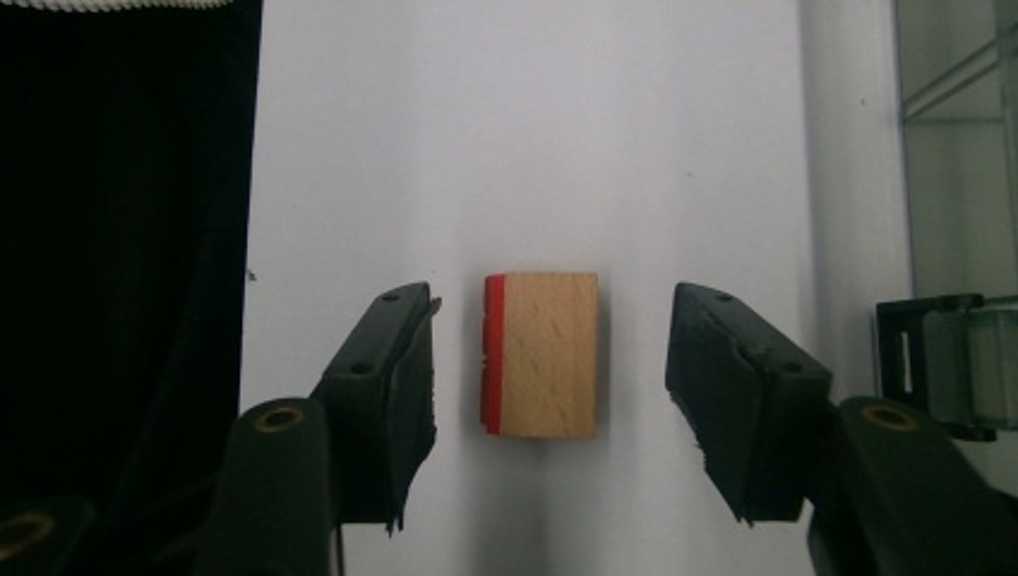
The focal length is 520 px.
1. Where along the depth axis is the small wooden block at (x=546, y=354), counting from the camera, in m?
0.113 meters
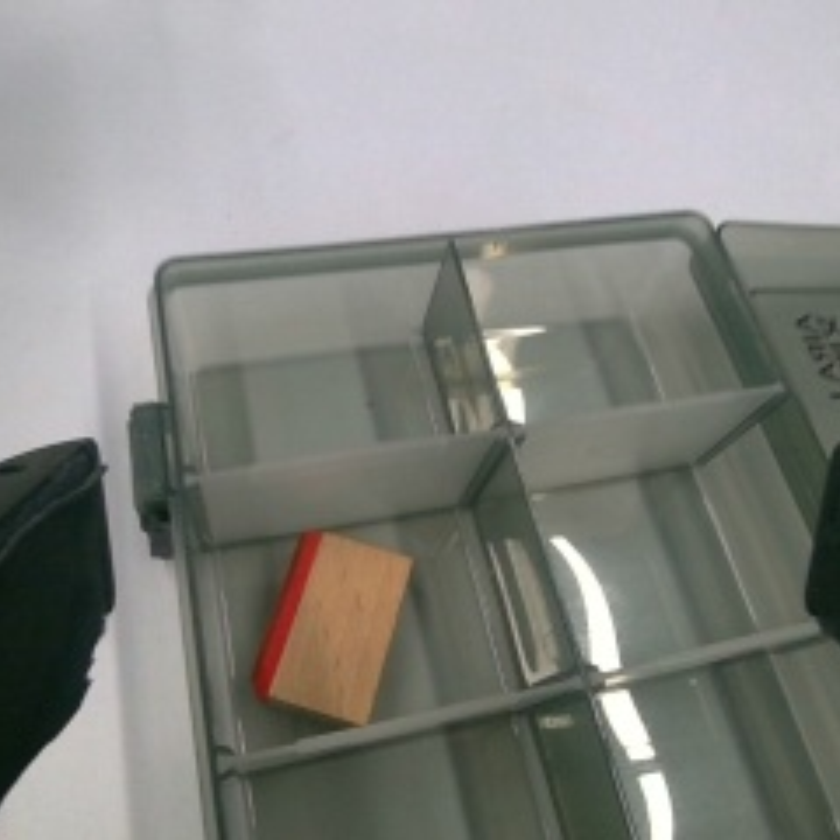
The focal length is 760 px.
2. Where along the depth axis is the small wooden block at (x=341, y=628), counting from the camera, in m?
0.154 meters
